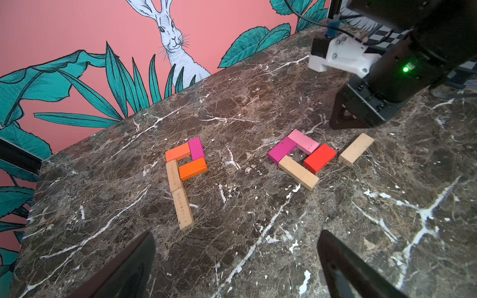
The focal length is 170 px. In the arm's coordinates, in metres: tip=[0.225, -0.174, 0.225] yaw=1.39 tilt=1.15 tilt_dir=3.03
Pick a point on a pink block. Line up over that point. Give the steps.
Pink block: pixel (284, 148)
Spot straight below the gripper: (256, 269)
Offset right in the picture: about 0.077 m
Offset up in the picture: about 0.199 m
Picture right, in the arm's axes = (cos(yaw), sin(yaw)) = (cos(1.39), sin(1.39)) = (0.180, 0.984)
Picture up, in the arm's axes = (-sin(yaw), cos(yaw)) = (-0.984, 0.180)
Move = offset right * picture right + offset up * picture up = 0.077 * (0.180, 0.984) + 0.199 * (-0.984, 0.180) = (-0.182, 0.112) m
New position = tip + move = (0.225, -0.174) + (-0.182, 0.112) = (0.043, -0.062) m
Length of the move = sqrt((-0.182)^2 + 0.112^2) = 0.214 m
Lined up already (within 0.02 m)? 0.214 >= 0.02, so no
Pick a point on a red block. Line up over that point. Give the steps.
Red block: pixel (323, 154)
Spot straight below the gripper: (256, 269)
Offset right in the picture: about 0.151 m
Offset up in the picture: about 0.174 m
Picture right, in the arm's axes = (cos(yaw), sin(yaw)) = (cos(1.39), sin(1.39)) = (0.180, 0.984)
Picture up, in the arm's axes = (-sin(yaw), cos(yaw)) = (-0.984, 0.180)
Move = offset right * picture right + offset up * picture up = 0.151 * (0.180, 0.984) + 0.174 * (-0.984, 0.180) = (-0.144, 0.180) m
New position = tip + move = (0.225, -0.174) + (-0.144, 0.180) = (0.081, 0.006) m
Length of the move = sqrt((-0.144)^2 + 0.180^2) = 0.231 m
Lined up already (within 0.02 m)? 0.231 >= 0.02, so no
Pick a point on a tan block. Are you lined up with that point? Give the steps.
Tan block: pixel (302, 175)
Spot straight below the gripper: (256, 269)
Offset right in the picture: about 0.100 m
Offset up in the picture: about 0.136 m
Picture right, in the arm's axes = (cos(yaw), sin(yaw)) = (cos(1.39), sin(1.39)) = (0.180, 0.984)
Picture up, in the arm's axes = (-sin(yaw), cos(yaw)) = (-0.984, 0.180)
Move = offset right * picture right + offset up * picture up = 0.100 * (0.180, 0.984) + 0.136 * (-0.984, 0.180) = (-0.116, 0.123) m
New position = tip + move = (0.225, -0.174) + (-0.116, 0.123) = (0.109, -0.051) m
Length of the move = sqrt((-0.116)^2 + 0.123^2) = 0.169 m
Lined up (within 0.02 m)? 0.169 >= 0.02, so no
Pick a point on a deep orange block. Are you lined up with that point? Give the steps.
Deep orange block: pixel (196, 167)
Spot straight below the gripper: (256, 269)
Offset right in the picture: about -0.117 m
Offset up in the picture: about 0.176 m
Picture right, in the arm's axes = (cos(yaw), sin(yaw)) = (cos(1.39), sin(1.39)) = (0.180, 0.984)
Picture up, in the arm's axes = (-sin(yaw), cos(yaw)) = (-0.984, 0.180)
Move = offset right * picture right + offset up * picture up = -0.117 * (0.180, 0.984) + 0.176 * (-0.984, 0.180) = (-0.194, -0.083) m
New position = tip + move = (0.225, -0.174) + (-0.194, -0.083) = (0.031, -0.257) m
Length of the move = sqrt((-0.194)^2 + (-0.083)^2) = 0.211 m
Lined up (within 0.02 m)? 0.211 >= 0.02, so no
